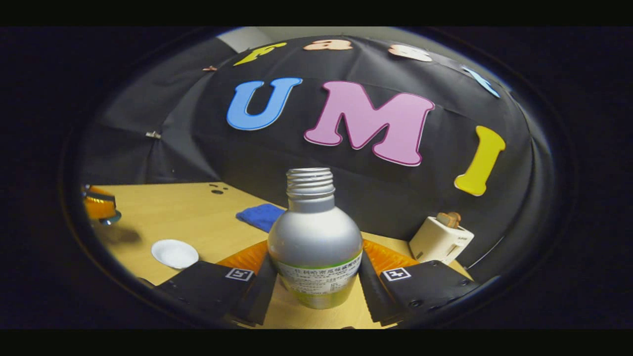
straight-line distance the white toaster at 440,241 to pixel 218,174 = 88.6 centimetres.
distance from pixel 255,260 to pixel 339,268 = 5.9 centimetres.
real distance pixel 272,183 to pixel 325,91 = 42.2 centimetres.
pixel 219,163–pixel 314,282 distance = 66.7 centimetres.
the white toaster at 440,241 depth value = 32.6 centimetres.
